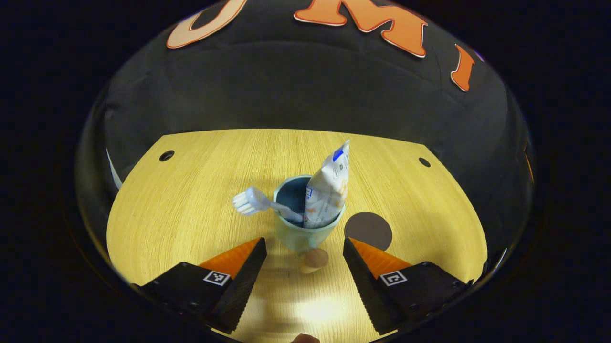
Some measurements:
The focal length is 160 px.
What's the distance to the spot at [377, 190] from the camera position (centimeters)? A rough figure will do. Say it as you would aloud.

Thirty-four centimetres

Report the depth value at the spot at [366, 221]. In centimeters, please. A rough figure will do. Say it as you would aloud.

Twenty-seven centimetres

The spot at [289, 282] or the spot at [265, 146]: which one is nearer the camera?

The spot at [289, 282]

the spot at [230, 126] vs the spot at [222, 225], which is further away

The spot at [230, 126]

